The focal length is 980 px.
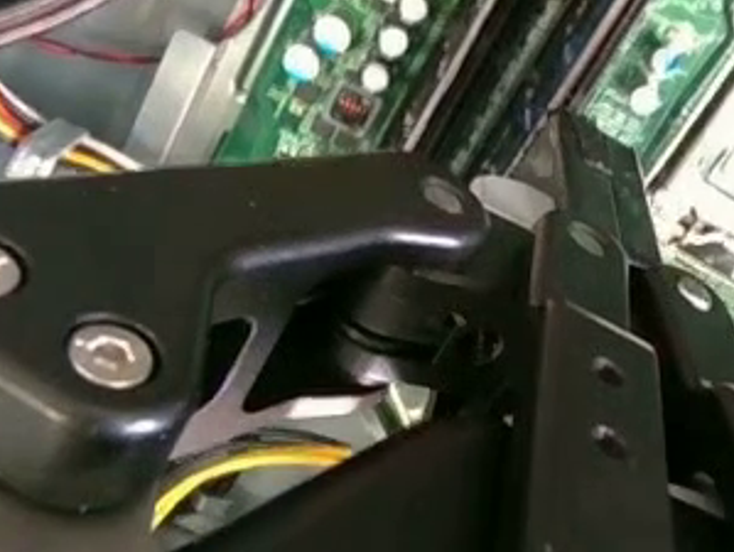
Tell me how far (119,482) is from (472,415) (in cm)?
3.2

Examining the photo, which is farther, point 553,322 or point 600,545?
point 553,322

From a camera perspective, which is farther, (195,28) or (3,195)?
(195,28)

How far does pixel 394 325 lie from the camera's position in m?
0.114

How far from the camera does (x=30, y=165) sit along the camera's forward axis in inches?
8.34

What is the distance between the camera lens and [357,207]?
0.357ft

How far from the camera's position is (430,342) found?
115mm

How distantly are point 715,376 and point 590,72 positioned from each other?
0.120 metres

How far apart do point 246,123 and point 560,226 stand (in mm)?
131

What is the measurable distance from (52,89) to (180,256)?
0.581ft

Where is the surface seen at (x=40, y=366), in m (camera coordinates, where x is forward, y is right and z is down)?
(0.074, -0.023, 0.006)

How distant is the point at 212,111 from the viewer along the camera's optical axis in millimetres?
243

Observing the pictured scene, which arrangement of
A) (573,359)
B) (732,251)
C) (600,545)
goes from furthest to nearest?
1. (732,251)
2. (573,359)
3. (600,545)

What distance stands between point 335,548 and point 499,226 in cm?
6.1

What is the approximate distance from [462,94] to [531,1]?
1.02 inches

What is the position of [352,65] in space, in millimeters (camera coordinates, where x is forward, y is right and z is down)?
(221, -3, -48)

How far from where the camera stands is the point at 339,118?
0.731 ft

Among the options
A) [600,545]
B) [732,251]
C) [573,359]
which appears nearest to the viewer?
[600,545]

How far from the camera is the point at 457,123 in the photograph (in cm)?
22.4

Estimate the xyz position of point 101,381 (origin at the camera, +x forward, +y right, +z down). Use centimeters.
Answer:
(7.5, -1.9, 0.8)

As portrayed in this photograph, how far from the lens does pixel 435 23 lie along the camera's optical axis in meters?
0.214

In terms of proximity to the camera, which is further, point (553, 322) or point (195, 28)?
point (195, 28)

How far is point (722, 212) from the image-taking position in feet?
0.738
